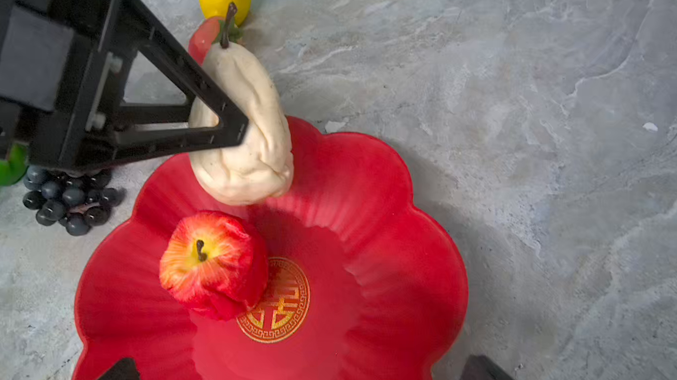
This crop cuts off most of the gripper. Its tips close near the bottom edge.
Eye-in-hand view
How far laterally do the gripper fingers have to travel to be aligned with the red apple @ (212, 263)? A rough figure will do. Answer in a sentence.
The arm's lateral step to align the jaws with the red apple @ (212, 263) is 2 inches left.
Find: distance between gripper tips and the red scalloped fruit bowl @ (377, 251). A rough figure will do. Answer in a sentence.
The separation between the fingertips and the red scalloped fruit bowl @ (377, 251) measures 6 inches.
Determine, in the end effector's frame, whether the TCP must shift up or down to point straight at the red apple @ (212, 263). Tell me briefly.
Move the gripper down.
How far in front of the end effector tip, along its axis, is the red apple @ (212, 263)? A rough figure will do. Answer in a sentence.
The approach-axis offset between the TCP and the red apple @ (212, 263) is 4 inches.
